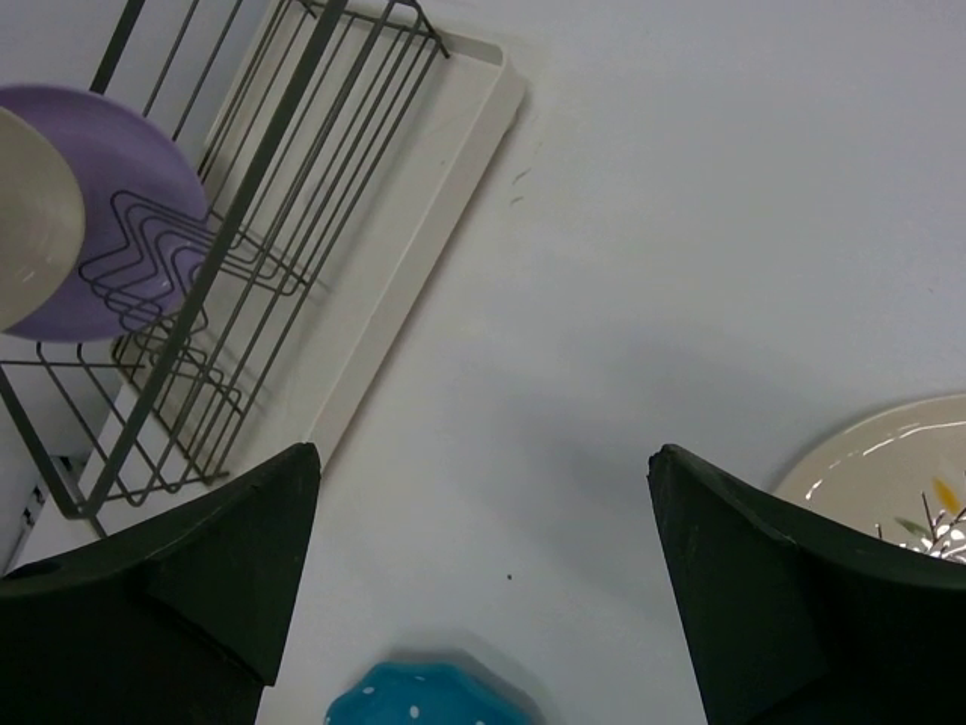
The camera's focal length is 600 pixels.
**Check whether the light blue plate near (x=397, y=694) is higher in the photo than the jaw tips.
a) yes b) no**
b

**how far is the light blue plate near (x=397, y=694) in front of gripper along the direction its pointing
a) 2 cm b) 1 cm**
b

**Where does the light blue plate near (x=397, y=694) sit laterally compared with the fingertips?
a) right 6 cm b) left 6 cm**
b

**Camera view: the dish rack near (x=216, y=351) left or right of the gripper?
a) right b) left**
b

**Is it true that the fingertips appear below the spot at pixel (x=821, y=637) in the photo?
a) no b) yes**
a

